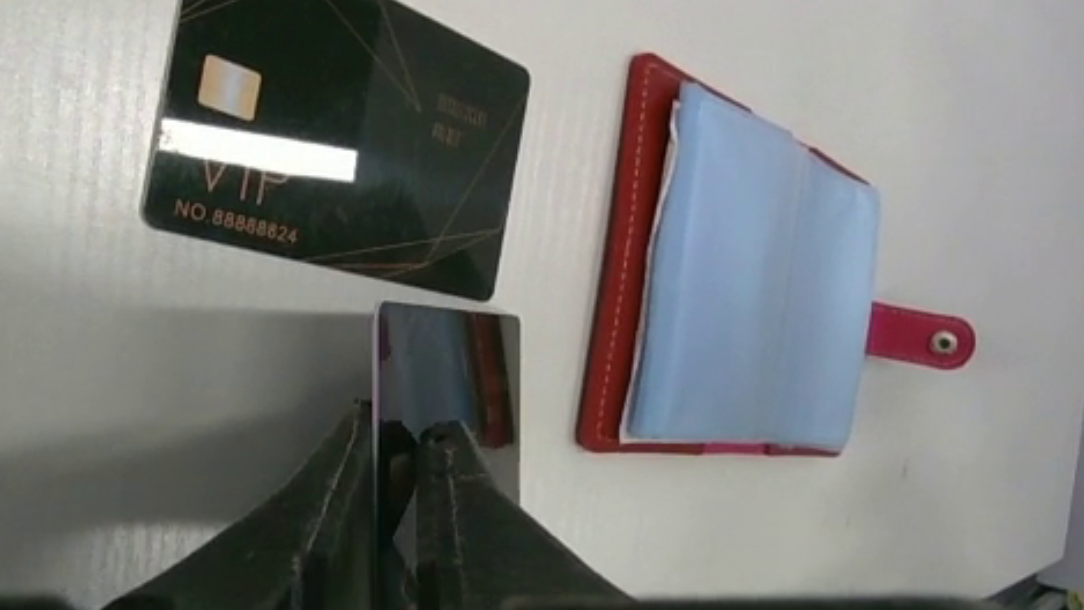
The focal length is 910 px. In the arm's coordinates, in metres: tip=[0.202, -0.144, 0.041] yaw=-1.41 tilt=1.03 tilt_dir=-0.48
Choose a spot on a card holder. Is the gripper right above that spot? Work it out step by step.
Card holder: pixel (897, 336)
Going straight down, the gripper lands at: (406, 439)
Offset right in the image ≈ 0.272 m
Offset up in the image ≈ -0.011 m, after correcting for the viewing angle (in raw pixels, the point is above the landing spot)
Image right, in the arm's axes = (cos(yaw), sin(yaw)) = (cos(-1.41), sin(-1.41)) = (0.160, -0.987)
Image up, in the arm's axes = (-sin(yaw), cos(yaw)) = (0.987, 0.160)
Move = offset right × image right + offset up × image up = 0.272 × (0.160, -0.987) + (-0.011) × (0.987, 0.160) = (0.033, -0.270) m
Target = tip + move = (0.202, -0.144) + (0.033, -0.270) = (0.235, -0.414) m
Distance to move = √(0.033² + (-0.270)²) = 0.272 m
Lined up (within 0.02 m)? 0.272 ≥ 0.02, so no
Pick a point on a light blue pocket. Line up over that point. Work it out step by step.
Light blue pocket: pixel (759, 289)
Going straight down, the gripper lands at: (406, 439)
Offset right in the image ≈ 0.158 m
Offset up in the image ≈ 0.015 m
Image right, in the arm's axes = (cos(yaw), sin(yaw)) = (cos(-1.41), sin(-1.41)) = (0.160, -0.987)
Image up, in the arm's axes = (-sin(yaw), cos(yaw)) = (0.987, 0.160)
Move = offset right × image right + offset up × image up = 0.158 × (0.160, -0.987) + 0.015 × (0.987, 0.160) = (0.040, -0.154) m
Target = tip + move = (0.202, -0.144) + (0.040, -0.154) = (0.242, -0.298) m
Distance to move = √(0.040² + (-0.154)²) = 0.159 m
Already lined up (within 0.02 m)? 0.159 ≥ 0.02, so no
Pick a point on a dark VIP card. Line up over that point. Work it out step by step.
Dark VIP card: pixel (338, 130)
Going straight down, the gripper lands at: (406, 439)
Offset right in the image ≈ 0.009 m, after correcting for the viewing angle (in raw pixels, the point is left of the landing spot)
Offset up in the image ≈ 0.052 m
Image right, in the arm's axes = (cos(yaw), sin(yaw)) = (cos(-1.41), sin(-1.41)) = (0.160, -0.987)
Image up, in the arm's axes = (-sin(yaw), cos(yaw)) = (0.987, 0.160)
Move = offset right × image right + offset up × image up = 0.009 × (0.160, -0.987) + 0.052 × (0.987, 0.160) = (0.053, -0.001) m
Target = tip + move = (0.202, -0.144) + (0.053, -0.001) = (0.255, -0.145) m
Distance to move = √(0.053² + (-0.001)²) = 0.053 m
Already lined up (within 0.02 m)? 0.053 ≥ 0.02, so no
